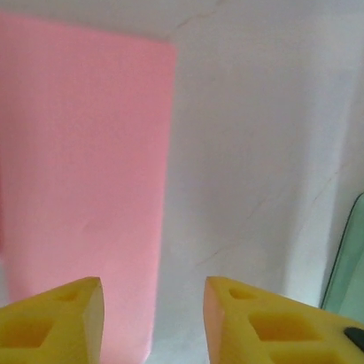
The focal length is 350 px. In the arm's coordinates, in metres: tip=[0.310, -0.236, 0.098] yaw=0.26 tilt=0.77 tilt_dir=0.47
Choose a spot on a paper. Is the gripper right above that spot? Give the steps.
Paper: at (81, 175)
Going straight down, the gripper lands at: (22, 206)
Error right in the image ≈ 0.030 m
Error up in the image ≈ 0.008 m
Image right, in the arm's axes = (cos(yaw), sin(yaw)) = (cos(0.26), sin(0.26)) = (0.966, 0.257)
Image up, in the arm's axes = (-sin(yaw), cos(yaw)) = (-0.257, 0.966)
Move = error right * image right + error up * image up = 0.030 * (0.966, 0.257) + 0.008 * (-0.257, 0.966) = (0.027, 0.015) m
Target = tip + move = (0.310, -0.236) + (0.027, 0.015) = (0.337, -0.221) m
Length of the move = sqrt(0.027^2 + 0.015^2) = 0.031 m
Lined up (within 0.02 m)? 0.031 >= 0.02, so no
